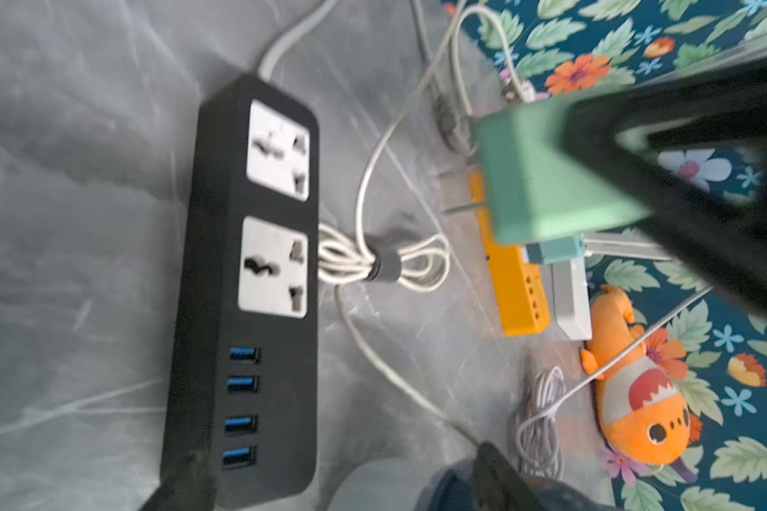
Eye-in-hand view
Estimate how much forward motion is left before the fingertips draw level with the black power strip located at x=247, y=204. 3.4 in.
Give me the side offset to the black power strip, measured from the fingertips. Left by 1.6 in.
wrist cam: the black power strip above or below the jaws' center line, how far Up by 0.9 in.
